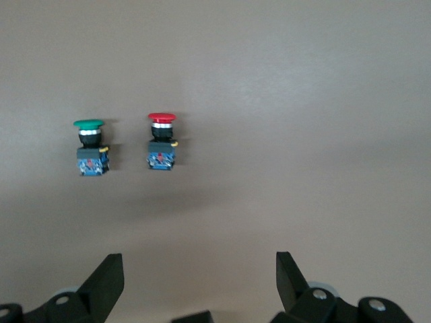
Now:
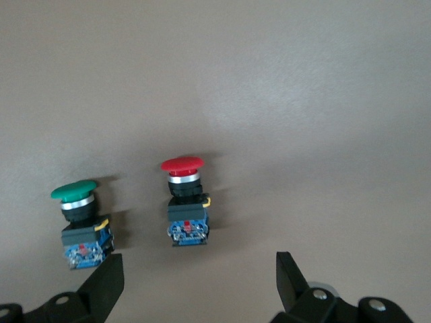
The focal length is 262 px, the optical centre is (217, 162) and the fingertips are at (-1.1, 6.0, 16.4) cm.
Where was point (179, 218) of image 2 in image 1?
[155, 150]
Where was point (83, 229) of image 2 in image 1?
[92, 149]
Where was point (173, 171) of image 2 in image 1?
[155, 119]
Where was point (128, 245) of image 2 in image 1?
[119, 168]
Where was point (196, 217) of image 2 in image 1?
[166, 151]
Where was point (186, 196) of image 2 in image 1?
[161, 137]
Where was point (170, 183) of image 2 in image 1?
[152, 127]
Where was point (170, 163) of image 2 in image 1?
[154, 114]
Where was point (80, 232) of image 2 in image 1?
[89, 151]
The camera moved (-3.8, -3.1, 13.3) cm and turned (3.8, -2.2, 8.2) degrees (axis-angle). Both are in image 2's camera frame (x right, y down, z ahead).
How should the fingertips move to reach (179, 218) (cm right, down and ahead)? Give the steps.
Same point in image 1: (155, 150)
Lens distortion: small
With the camera's turn undone = (155, 150) rotated by (-3.8, 2.2, -8.2) degrees = (166, 176)
Disparity in y = 176 - 218 = -42 px
Pixels from centre = 176 - 162 = 14 px
Depth = (focal length × move down - pixels from centre × move ahead) / disparity = (262 × (-3.1) - 14 × 13.3) / (-42) = (-812.2 - 186.2) / (-42) = -998.4 / (-42) = 23.8 cm
Right of the camera = (x - centre x) × depth / focal length = (179 - 217) × 23.8 / 262 = -3.5 cm
Down from the camera = (y - centre y) × depth / focal length = (218 - 162) × 23.8 / 262 = 5.1 cm
From the fingertips = (right, down, depth) - fingertips = (-3.5, 5.1, 23.8) - (-1.1, 6.0, 16.4) = (-2.4, -0.9, 7.4) cm
If I closed now, would that point be between the fingertips? no
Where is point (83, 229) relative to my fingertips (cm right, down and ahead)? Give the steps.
Same point in image 1: (92, 149)
Lens distortion: small
With the camera's turn undone = (92, 149) rotated by (-3.8, 2.2, -8.2) degrees = (105, 183)
Disparity in y = 183 - 229 = -46 px
Pixels from centre = 183 - 162 = 21 px
Depth = (focal length × move down - pixels from centre × move ahead) / disparity = (262 × (-3.1) - 21 × 13.3) / (-46) = (-812.2 - 279.3) / (-46) = -1091.5 / (-46) = 23.7 cm
Right of the camera = (x - centre x) × depth / focal length = (83 - 217) × 23.7 / 262 = -12.1 cm
Down from the camera = (y - centre y) × depth / focal length = (229 - 162) × 23.7 / 262 = 6.1 cm
From the fingertips = (right, down, depth) - fingertips = (-12.1, 6.1, 23.7) - (-1.1, 6.0, 16.4) = (-11.0, 0.1, 7.3) cm
If I closed now, would that point be between the fingertips? no
